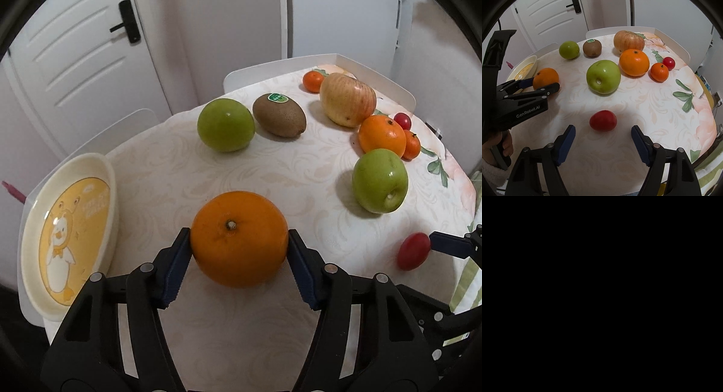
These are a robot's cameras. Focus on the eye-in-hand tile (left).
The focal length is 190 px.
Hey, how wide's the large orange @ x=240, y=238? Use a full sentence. The width across the large orange @ x=240, y=238 works out to 5.5 cm.
